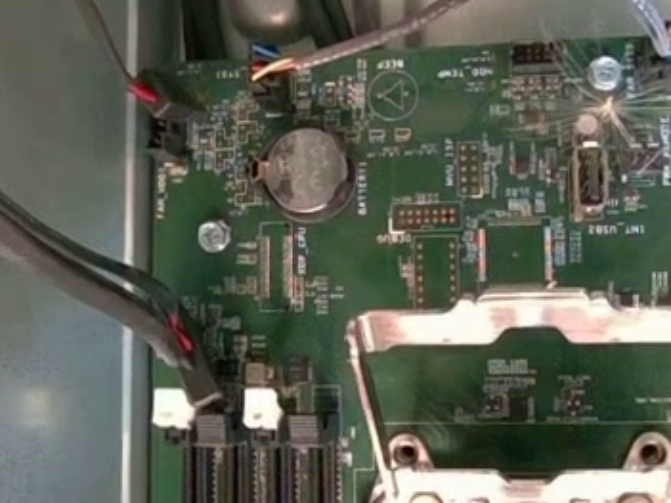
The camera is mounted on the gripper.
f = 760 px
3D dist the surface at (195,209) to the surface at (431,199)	5.8 centimeters
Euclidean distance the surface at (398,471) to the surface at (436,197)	6.4 centimeters
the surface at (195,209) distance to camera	19.2 centimeters
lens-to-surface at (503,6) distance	19.5 centimeters
